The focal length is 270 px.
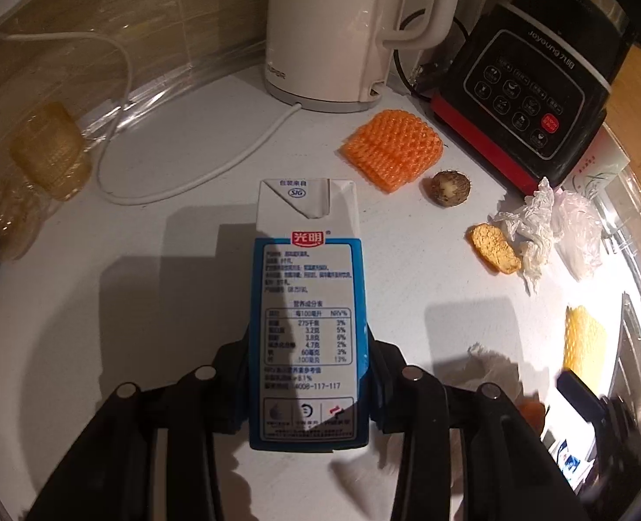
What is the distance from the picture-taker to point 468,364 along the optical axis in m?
0.166

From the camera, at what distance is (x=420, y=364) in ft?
0.535

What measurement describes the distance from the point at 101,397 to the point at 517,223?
36.8 centimetres

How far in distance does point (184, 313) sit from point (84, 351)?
3.70 inches

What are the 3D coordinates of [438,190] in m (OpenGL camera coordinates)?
(0.101, 0.059, -0.208)

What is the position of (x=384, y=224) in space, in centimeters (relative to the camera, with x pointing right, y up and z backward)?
(5.0, 2.8, -20.5)

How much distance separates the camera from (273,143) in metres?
0.228

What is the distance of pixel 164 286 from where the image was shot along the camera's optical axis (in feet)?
0.537

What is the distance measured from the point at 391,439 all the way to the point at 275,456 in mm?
72

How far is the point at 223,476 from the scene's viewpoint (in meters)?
0.118

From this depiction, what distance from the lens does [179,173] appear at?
203mm

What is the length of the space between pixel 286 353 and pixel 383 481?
0.434 ft

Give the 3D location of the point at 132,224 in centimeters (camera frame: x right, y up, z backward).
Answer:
(-15.2, 2.9, -17.9)

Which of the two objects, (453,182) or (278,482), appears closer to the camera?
(278,482)

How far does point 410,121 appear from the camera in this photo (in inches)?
8.01

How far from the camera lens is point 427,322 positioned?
0.176 metres

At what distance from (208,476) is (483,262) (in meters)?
0.236

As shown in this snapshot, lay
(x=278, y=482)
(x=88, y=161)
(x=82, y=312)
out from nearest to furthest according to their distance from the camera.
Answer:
(x=278, y=482), (x=82, y=312), (x=88, y=161)

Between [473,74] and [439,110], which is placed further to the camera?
[439,110]

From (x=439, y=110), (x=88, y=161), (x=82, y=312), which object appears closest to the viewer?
(x=82, y=312)

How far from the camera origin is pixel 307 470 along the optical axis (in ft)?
0.417

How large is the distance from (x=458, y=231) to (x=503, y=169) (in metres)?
0.113

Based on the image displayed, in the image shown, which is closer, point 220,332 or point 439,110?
point 220,332
